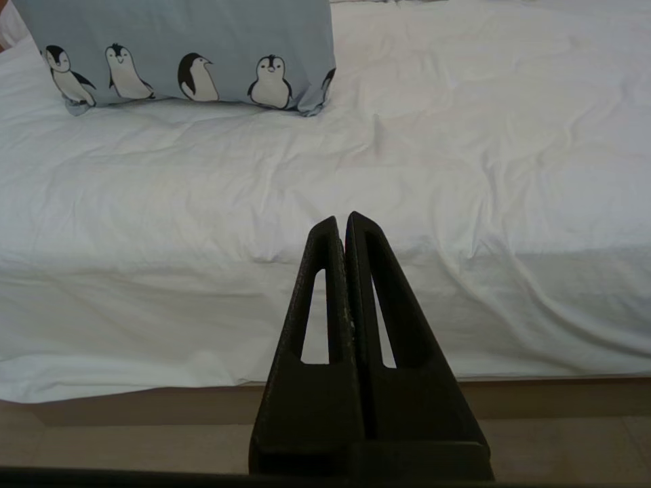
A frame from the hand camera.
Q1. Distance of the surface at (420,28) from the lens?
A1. approximately 107.7cm

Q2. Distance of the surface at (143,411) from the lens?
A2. approximately 88.2cm

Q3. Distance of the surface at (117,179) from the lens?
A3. approximately 59.3cm

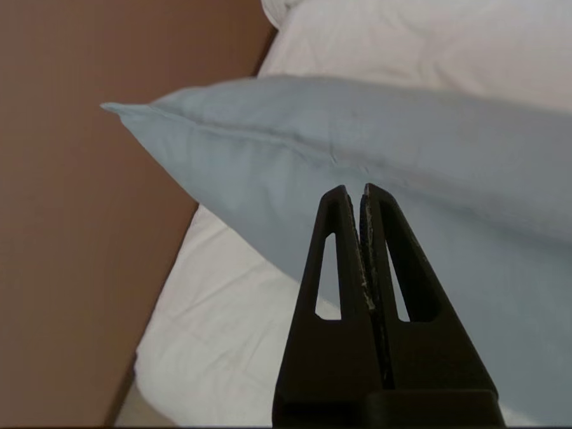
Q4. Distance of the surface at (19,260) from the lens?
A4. approximately 128.4cm

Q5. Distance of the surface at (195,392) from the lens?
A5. approximately 63.7cm

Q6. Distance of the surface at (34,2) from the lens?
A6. approximately 125.7cm

